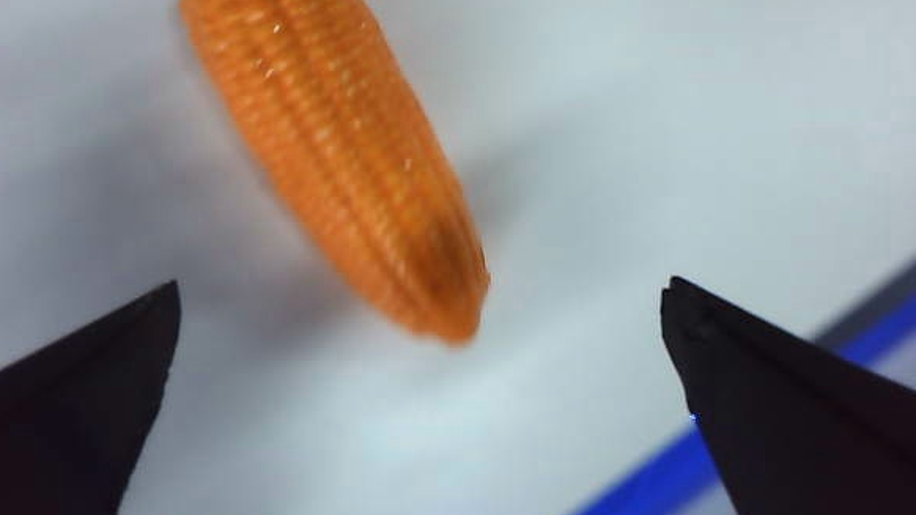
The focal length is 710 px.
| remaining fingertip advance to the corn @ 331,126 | 2.5 in |
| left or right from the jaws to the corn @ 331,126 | Left |
